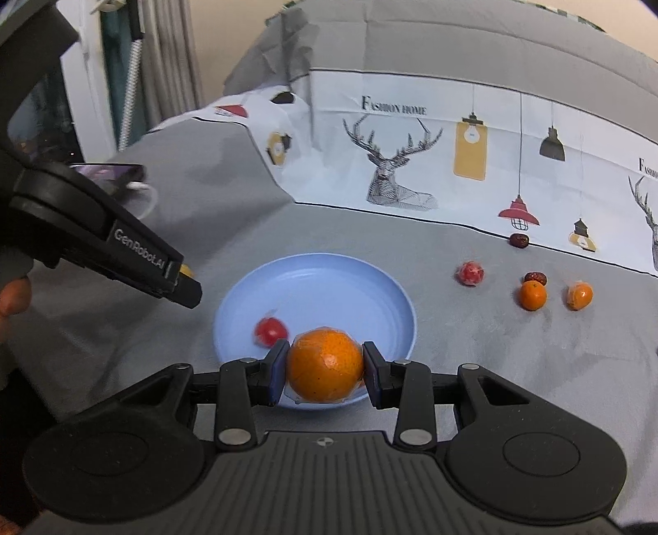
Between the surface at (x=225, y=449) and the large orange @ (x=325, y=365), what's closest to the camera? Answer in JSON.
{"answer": "surface at (x=225, y=449)"}

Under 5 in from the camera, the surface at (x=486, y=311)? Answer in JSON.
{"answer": false}

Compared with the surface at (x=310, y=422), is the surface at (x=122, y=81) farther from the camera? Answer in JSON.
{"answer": true}

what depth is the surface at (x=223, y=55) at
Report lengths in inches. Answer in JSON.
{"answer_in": 30.1}

